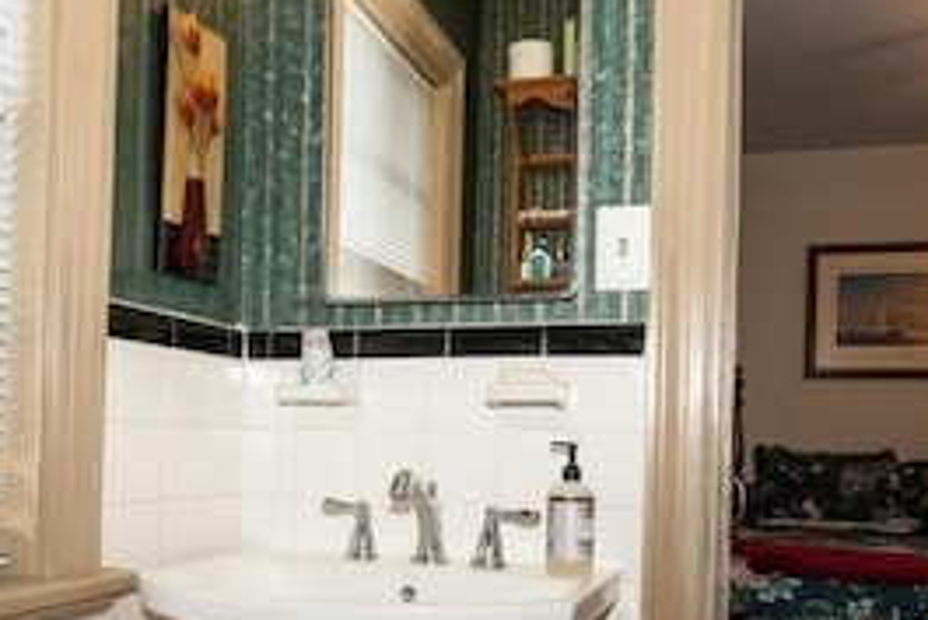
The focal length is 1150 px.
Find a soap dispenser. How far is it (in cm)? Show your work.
Pixel: (569, 520)
Opposite edges: (569, 443), (569, 572)
Size in the image = 572 − 443 = 129 px
Physical size ≈ 15.9 cm
Depth = focal length × physical size ÷ size in the image = 1150 × 15.9 ÷ 129 = 141.7 cm
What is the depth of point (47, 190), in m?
1.280
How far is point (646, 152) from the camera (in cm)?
146.3
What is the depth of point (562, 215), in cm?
150.2
